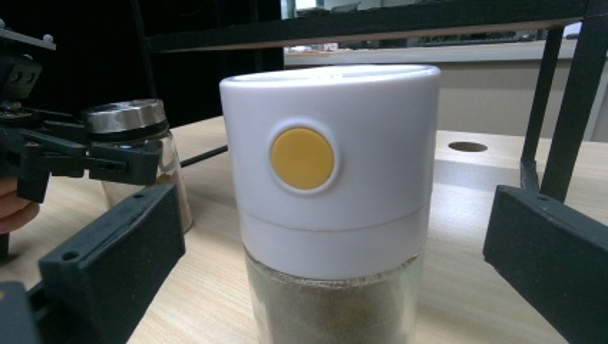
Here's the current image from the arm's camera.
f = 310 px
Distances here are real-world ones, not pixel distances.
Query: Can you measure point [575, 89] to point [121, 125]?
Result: It comes to 337 millimetres.
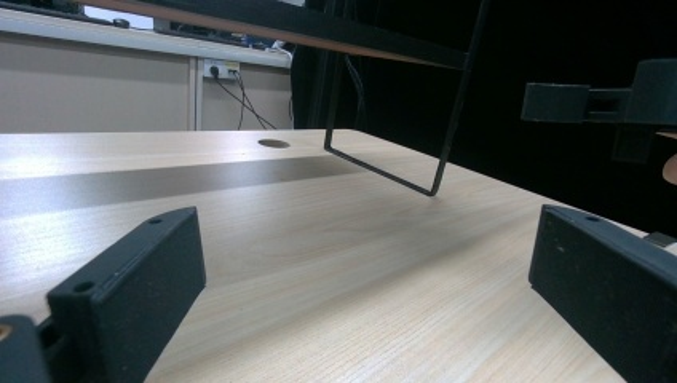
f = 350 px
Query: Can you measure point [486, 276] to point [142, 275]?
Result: It comes to 298 millimetres.
